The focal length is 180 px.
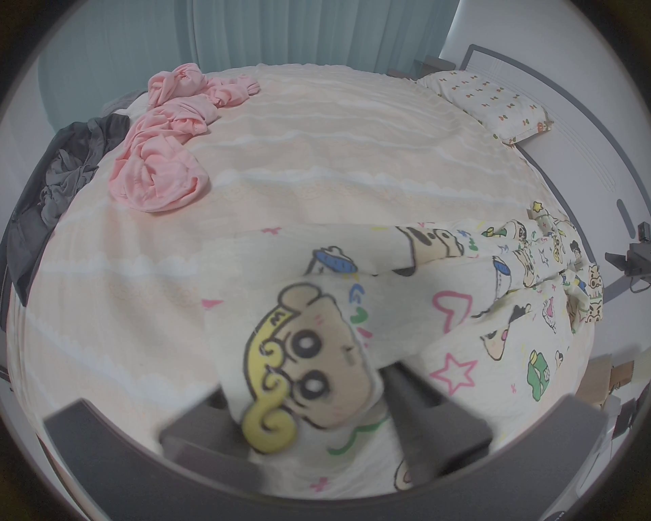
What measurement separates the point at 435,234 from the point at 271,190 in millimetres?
125

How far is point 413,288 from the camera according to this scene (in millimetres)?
97

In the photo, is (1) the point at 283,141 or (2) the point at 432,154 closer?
(1) the point at 283,141

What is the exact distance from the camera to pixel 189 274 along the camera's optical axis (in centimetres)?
9.3

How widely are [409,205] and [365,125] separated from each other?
0.154 metres

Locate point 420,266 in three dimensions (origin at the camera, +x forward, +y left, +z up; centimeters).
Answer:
(10.2, -6.0, -0.3)

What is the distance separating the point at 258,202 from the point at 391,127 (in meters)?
0.232

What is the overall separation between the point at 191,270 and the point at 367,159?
0.175 m

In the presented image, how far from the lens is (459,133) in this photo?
0.868 ft

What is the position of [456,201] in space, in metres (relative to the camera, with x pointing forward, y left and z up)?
(0.150, -0.135, 0.060)

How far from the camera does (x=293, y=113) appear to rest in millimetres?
205

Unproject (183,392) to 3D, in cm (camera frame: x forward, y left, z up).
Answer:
(6.3, 7.4, -7.0)

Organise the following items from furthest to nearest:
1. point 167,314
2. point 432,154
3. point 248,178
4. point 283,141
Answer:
1. point 432,154
2. point 283,141
3. point 248,178
4. point 167,314

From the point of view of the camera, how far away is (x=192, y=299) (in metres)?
0.086

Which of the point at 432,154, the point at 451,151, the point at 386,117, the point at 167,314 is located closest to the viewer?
the point at 167,314

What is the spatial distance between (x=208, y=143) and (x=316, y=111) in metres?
0.162

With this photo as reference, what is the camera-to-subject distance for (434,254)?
104 millimetres

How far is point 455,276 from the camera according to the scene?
97mm

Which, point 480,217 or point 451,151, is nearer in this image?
point 480,217

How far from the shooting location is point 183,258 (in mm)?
97

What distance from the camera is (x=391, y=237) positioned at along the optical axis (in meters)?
0.105

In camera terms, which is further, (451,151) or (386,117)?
(386,117)

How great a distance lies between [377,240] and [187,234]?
0.131 metres
